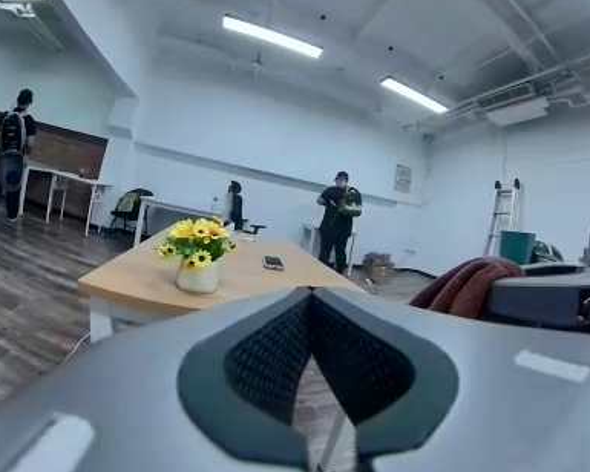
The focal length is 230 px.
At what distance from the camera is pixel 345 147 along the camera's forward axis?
3871 mm

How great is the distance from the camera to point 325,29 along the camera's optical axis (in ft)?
7.29

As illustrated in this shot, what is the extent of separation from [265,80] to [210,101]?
1.00 m

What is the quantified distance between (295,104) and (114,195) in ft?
10.71

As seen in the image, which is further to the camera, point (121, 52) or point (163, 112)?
point (163, 112)

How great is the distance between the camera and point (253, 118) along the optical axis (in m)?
3.37

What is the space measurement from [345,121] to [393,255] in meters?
2.83

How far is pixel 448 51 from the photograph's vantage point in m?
2.07

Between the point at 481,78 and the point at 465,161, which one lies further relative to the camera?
the point at 465,161

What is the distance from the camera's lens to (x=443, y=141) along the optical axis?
12.901 feet

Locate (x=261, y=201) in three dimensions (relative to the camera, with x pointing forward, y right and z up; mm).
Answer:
(3767, -560, 556)

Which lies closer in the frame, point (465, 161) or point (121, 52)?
point (121, 52)

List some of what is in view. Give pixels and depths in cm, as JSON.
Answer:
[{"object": "potted plant", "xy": [198, 253], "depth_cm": 50.1}]

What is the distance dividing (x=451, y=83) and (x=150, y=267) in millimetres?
4356

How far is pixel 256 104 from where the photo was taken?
3327mm

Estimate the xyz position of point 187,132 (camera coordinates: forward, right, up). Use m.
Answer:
(3.176, -1.710, 1.534)

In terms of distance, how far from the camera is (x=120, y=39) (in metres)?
1.66

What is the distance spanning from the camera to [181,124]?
311.8 cm
